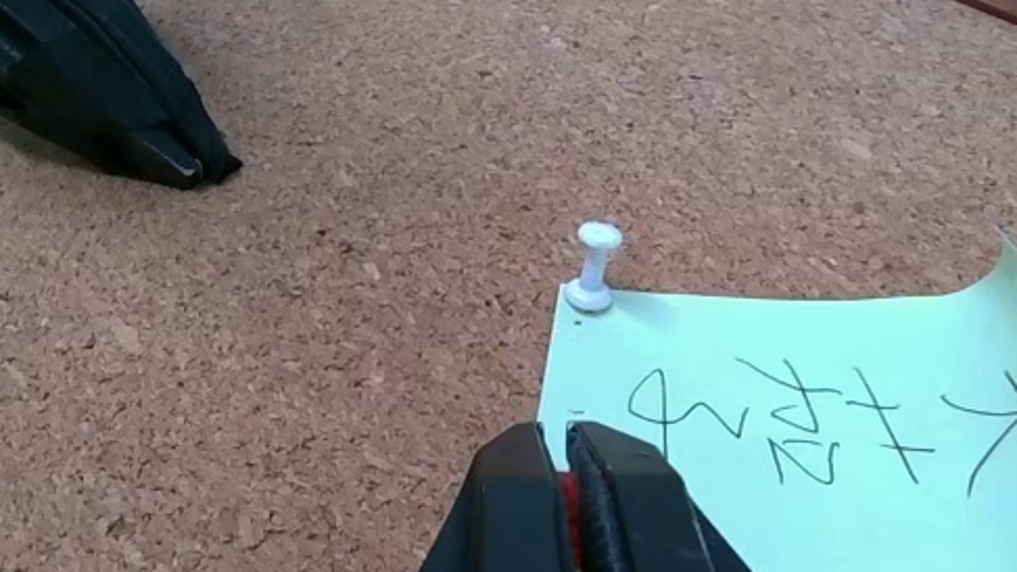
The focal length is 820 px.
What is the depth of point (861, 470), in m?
0.11
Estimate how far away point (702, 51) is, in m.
0.17
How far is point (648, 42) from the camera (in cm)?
17.8
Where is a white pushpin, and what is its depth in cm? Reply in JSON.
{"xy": [596, 266], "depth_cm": 12.6}
